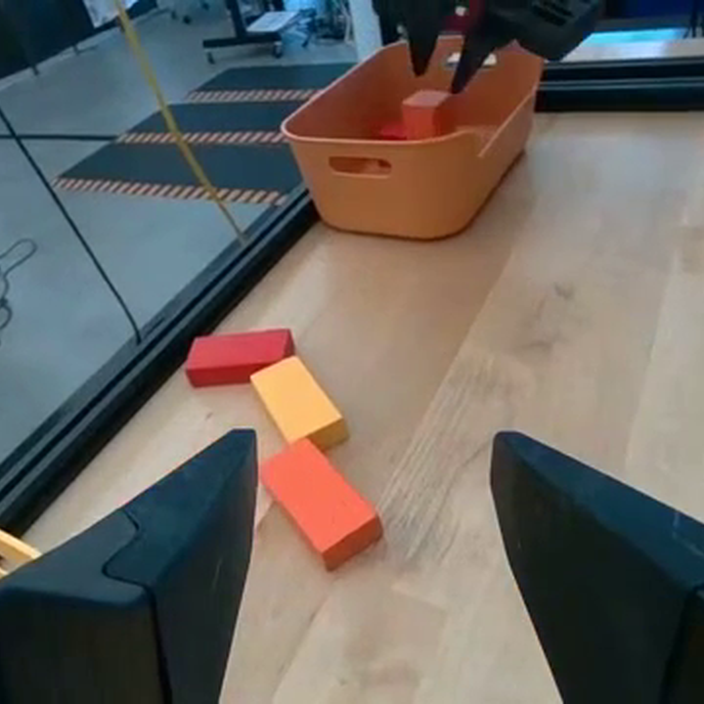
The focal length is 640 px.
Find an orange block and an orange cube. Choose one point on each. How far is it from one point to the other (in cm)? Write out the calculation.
Orange block: pixel (333, 515), depth ≈ 26.7 cm
Orange cube: pixel (427, 106), depth ≈ 52.4 cm
Difference across the image ≈ 28.7 cm
Depth difference = 52.4 - 26.7 = 25.7 cm
Straight-line distance = √(difference across the image² + depth difference²) = √(28.7² + 25.7²) = 38.5 cm
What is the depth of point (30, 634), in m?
0.038
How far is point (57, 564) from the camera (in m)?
0.063
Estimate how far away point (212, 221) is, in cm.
241.4
